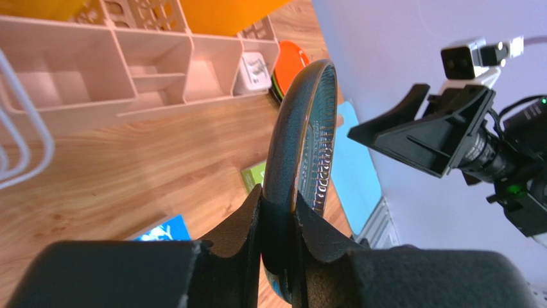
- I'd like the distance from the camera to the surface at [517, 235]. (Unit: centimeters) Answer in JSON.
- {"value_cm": 69.1}
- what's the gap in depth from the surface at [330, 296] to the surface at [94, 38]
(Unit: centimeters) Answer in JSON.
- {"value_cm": 18.4}
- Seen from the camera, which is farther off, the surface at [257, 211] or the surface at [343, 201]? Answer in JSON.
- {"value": "surface at [343, 201]"}
